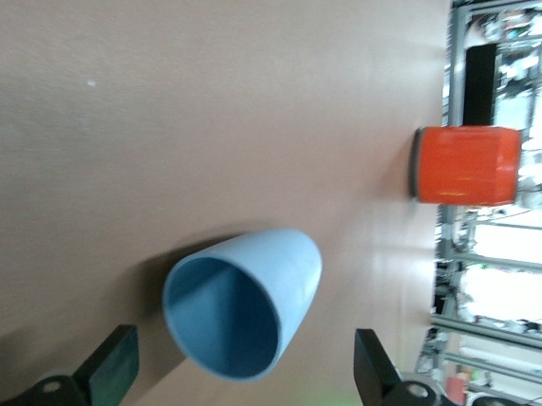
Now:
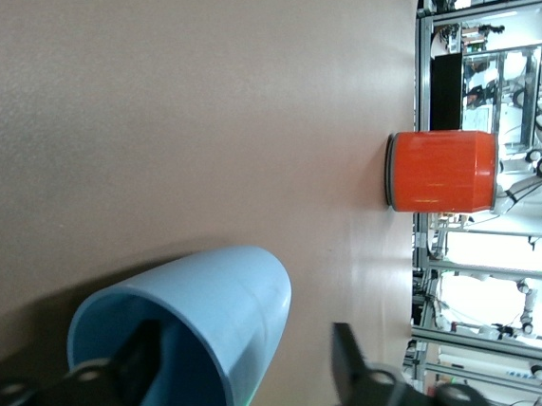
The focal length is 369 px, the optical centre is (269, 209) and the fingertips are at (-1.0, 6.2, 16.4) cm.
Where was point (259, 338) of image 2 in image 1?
[299, 295]
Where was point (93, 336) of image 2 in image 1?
[181, 288]
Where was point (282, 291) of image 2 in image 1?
[315, 265]
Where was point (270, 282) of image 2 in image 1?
[306, 256]
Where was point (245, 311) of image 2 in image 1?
[290, 274]
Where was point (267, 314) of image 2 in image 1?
[304, 279]
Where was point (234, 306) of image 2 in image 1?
[283, 270]
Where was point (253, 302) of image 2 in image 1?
[296, 269]
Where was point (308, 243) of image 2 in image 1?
[334, 229]
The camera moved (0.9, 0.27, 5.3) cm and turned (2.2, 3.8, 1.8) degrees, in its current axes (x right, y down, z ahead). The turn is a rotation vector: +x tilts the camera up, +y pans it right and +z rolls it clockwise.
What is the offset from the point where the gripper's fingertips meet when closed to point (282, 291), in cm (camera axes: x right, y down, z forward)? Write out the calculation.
Same point in image 1: (315, 265)
Lens distortion: small
With the camera's turn undone = (315, 265) rotated by (-2.2, -3.8, -1.8) degrees = (292, 278)
Disparity in y = 278 - 291 = -13 px
Pixels from centre = 278 - 209 = 69 px
Depth = (focal length * move down - pixels from centre * move ahead) / disparity = (369 * 0.27 - 69 * 5.3) / (-13) = (99.63 - 365.7) / (-13) = -266.07 / (-13) = 20.5 cm
Right of the camera = (x - centre x) * depth / focal length = (282 - 269) * 20.5 / 369 = 0.7 cm
Down from the camera = (y - centre y) * depth / focal length = (291 - 209) * 20.5 / 369 = 4.6 cm
From the fingertips = (right, down, depth) - fingertips = (0.7, 4.6, 20.5) - (-1.0, 6.2, 16.4) = (1.7, -1.6, 4.1) cm
Is that point where the fingertips would close? no
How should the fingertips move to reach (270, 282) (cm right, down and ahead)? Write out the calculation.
Same point in image 1: (306, 256)
Lens distortion: small
With the camera's turn undone = (306, 256) rotated by (-2.2, -3.8, -1.8) degrees = (283, 269)
Disparity in x = 283 - 270 = 13 px
Pixels from centre = 283 - 269 = 14 px
Depth = (focal length * move right - pixels from centre * move ahead) / disparity = (369 * 0.9 - 14 * 5.3) / 13 = (332.1 - 74.2) / 13 = 257.9 / 13 = 19.8 cm
Right of the camera = (x - centre x) * depth / focal length = (270 - 269) * 19.8 / 369 = 0.1 cm
Down from the camera = (y - centre y) * depth / focal length = (282 - 209) * 19.8 / 369 = 3.9 cm
From the fingertips = (right, down, depth) - fingertips = (0.1, 3.9, 19.8) - (-1.0, 6.2, 16.4) = (1.1, -2.3, 3.4) cm
Is that point where the fingertips would close? no
